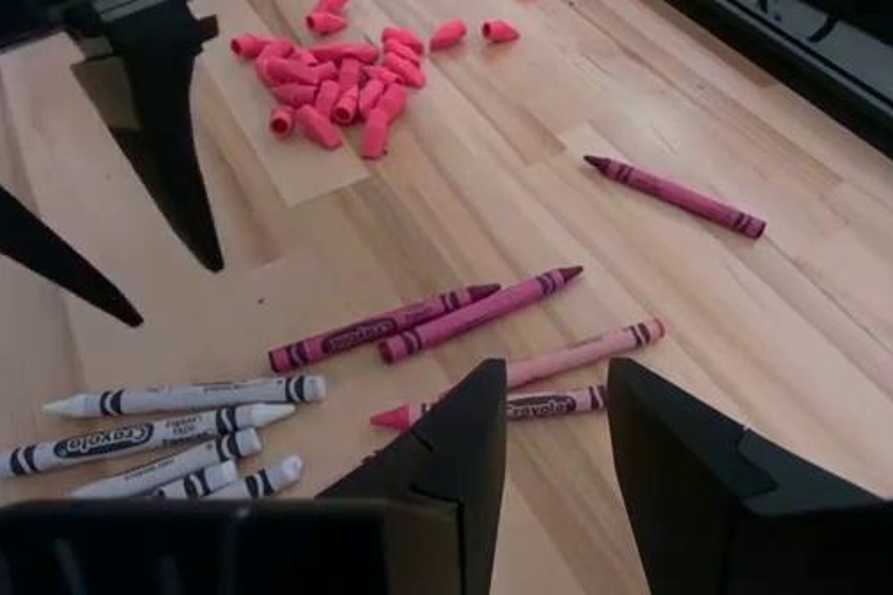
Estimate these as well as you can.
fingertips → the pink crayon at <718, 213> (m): 0.189
